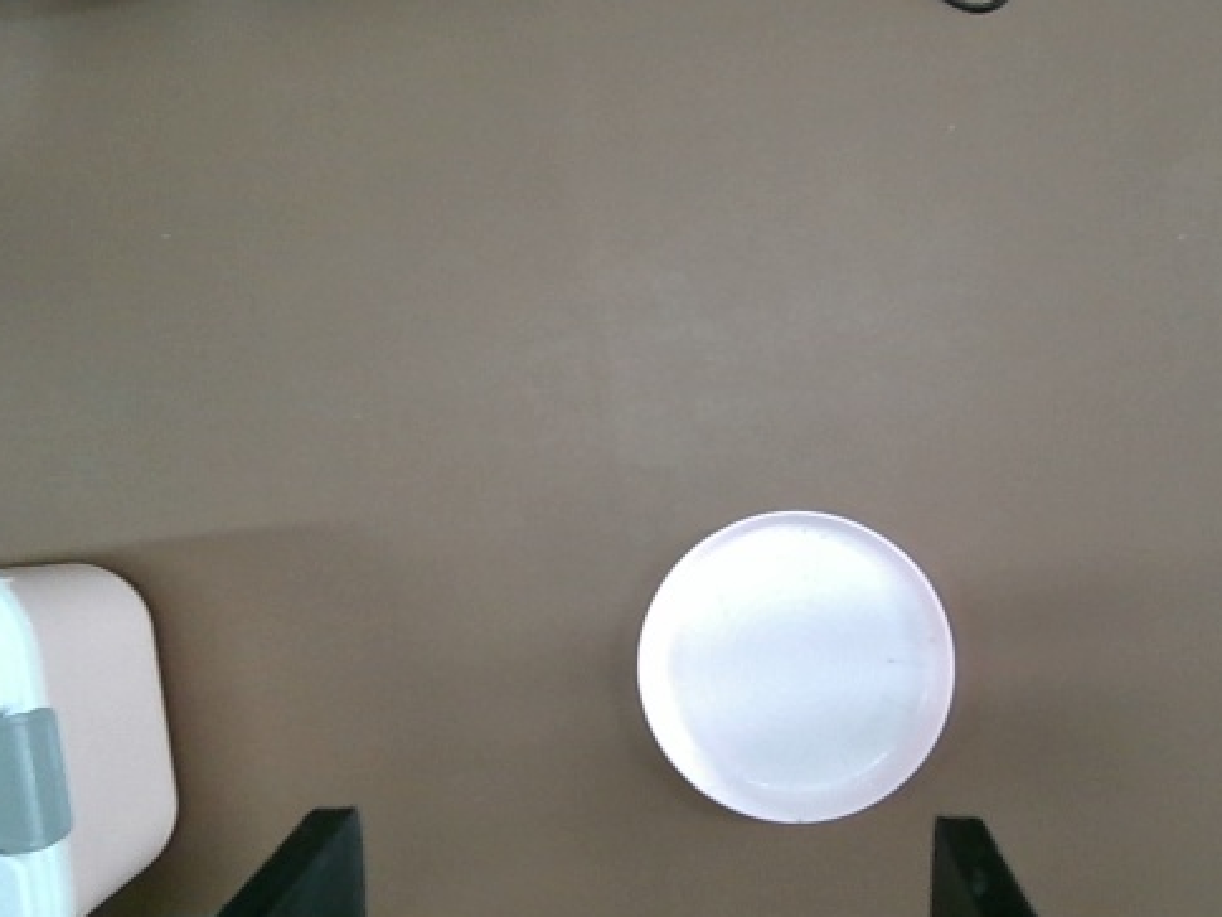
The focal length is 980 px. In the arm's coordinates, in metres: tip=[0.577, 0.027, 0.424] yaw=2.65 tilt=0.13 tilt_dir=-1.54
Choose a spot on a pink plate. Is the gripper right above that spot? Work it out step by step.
Pink plate: at (797, 666)
Going straight down, the gripper lands at: (745, 583)
Offset right in the image ≈ 0.030 m
Offset up in the image ≈ -0.051 m
Image right, in the arm's axes = (cos(yaw), sin(yaw)) = (cos(2.65), sin(2.65)) = (-0.882, 0.472)
Image up, in the arm's axes = (-sin(yaw), cos(yaw)) = (-0.472, -0.882)
Move = offset right * image right + offset up * image up = 0.030 * (-0.882, 0.472) + (-0.051) * (-0.472, -0.882) = (-0.002, 0.059) m
New position = tip + move = (0.577, 0.027) + (-0.002, 0.059) = (0.575, 0.086) m
Distance to move = sqrt((-0.002)^2 + 0.059^2) = 0.059 m
Lined up (within 0.02 m)? 0.059 >= 0.02, so no
